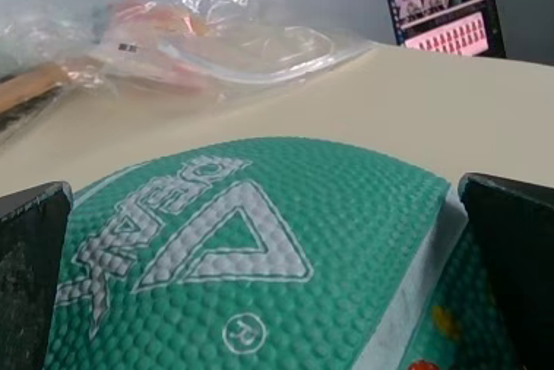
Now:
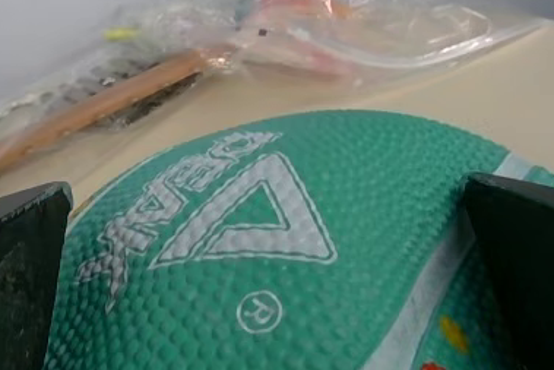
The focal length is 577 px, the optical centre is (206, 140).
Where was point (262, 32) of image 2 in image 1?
[122, 47]
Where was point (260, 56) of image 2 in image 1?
[124, 70]
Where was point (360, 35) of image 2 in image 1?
[218, 52]
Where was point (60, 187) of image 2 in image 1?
on the gripper
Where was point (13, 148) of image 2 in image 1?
out of view
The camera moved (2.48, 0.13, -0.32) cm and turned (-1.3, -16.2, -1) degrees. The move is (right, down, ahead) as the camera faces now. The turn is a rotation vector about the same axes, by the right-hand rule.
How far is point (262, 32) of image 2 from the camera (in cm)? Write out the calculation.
In image 1: (122, 47)
Lens distortion: small
Corrected for the turn = (122, 47) rotated by (1.3, 16.2, 1) degrees = (288, 33)
Disparity in x = 288 - 262 = 26 px
Pixels from centre = 288 - 206 = 82 px
Depth = (focal length * move right - pixels from centre * move ahead) / disparity = (577 * 2.48 - 82 * (-0.32)) / 26 = (1430.96 - (-26.24)) / 26 = 1457.2 / 26 = 56.0 cm
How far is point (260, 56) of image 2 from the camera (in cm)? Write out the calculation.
In image 1: (124, 70)
Lens distortion: small
Corrected for the turn = (124, 70) rotated by (1.3, 16.2, 1) degrees = (290, 57)
Disparity in x = 290 - 260 = 30 px
Pixels from centre = 290 - 206 = 84 px
Depth = (focal length * move right - pixels from centre * move ahead) / disparity = (577 * 2.48 - 84 * (-0.32)) / 30 = (1430.96 - (-26.88)) / 30 = 1457.84 / 30 = 48.6 cm
